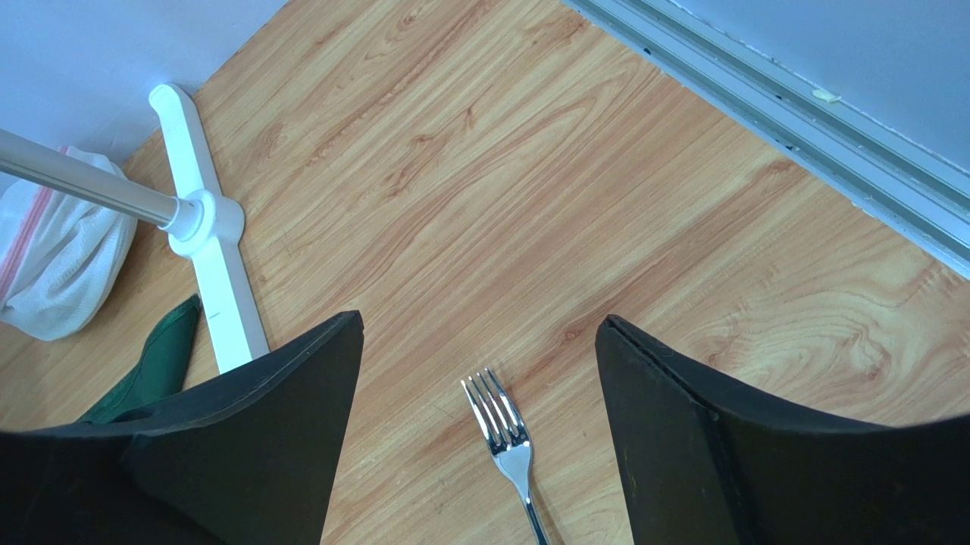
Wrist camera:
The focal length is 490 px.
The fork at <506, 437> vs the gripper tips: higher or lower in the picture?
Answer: The fork at <506, 437> is lower in the picture.
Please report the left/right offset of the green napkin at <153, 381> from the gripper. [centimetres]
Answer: Probably 24.6 centimetres to the left.
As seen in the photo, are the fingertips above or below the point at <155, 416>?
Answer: The fingertips appear above the point at <155, 416> in the photo.
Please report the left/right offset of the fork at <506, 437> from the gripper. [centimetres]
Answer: Probably 1.5 centimetres to the right.
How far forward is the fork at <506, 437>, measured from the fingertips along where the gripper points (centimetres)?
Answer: Around 1.5 centimetres to go.
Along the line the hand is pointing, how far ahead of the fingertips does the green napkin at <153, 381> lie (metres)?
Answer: That'd be 0.086 metres.
